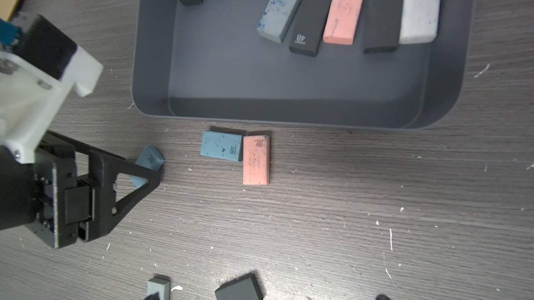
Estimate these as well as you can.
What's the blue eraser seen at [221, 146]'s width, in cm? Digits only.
2.4
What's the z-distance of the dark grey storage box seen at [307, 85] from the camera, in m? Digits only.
0.200
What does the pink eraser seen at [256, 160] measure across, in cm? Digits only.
2.6
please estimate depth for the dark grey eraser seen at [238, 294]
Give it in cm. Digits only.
21.2
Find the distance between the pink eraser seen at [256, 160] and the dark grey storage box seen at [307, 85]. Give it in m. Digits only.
0.079
